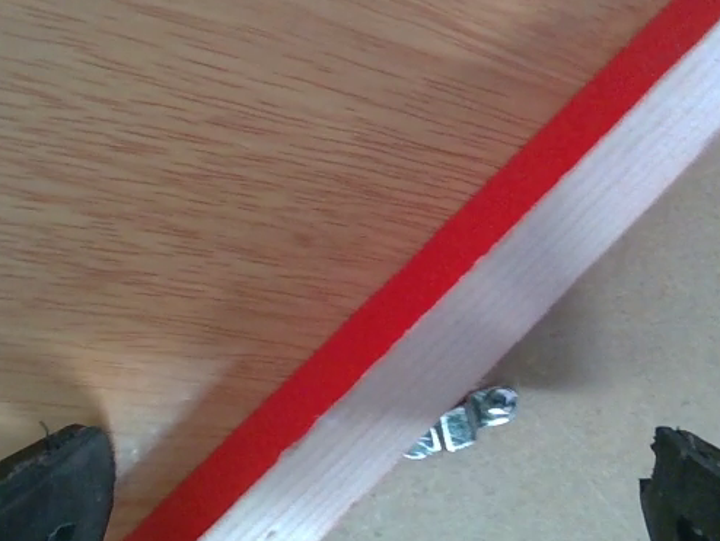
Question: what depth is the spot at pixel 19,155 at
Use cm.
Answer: ~9 cm

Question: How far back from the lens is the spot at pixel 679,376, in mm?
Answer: ~132 mm

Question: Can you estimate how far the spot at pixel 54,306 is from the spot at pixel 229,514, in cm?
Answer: ~4 cm

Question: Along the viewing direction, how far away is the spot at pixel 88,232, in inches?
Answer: ~4 in

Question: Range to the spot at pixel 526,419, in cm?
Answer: ~12 cm

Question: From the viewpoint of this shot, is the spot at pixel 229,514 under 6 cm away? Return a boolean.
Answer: false

